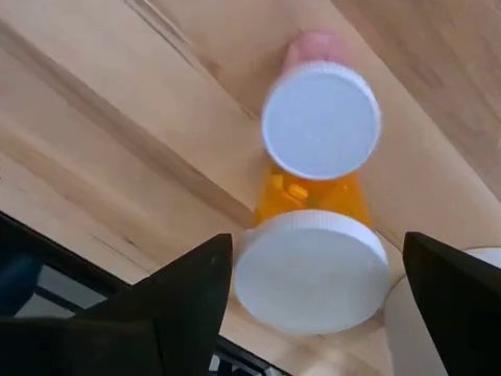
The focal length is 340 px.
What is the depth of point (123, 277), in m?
0.198
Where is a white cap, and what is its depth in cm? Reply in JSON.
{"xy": [321, 116], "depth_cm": 7.2}
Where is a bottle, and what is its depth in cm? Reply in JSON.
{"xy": [312, 272], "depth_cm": 9.1}
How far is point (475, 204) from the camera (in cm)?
15.6
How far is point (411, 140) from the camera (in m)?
0.140
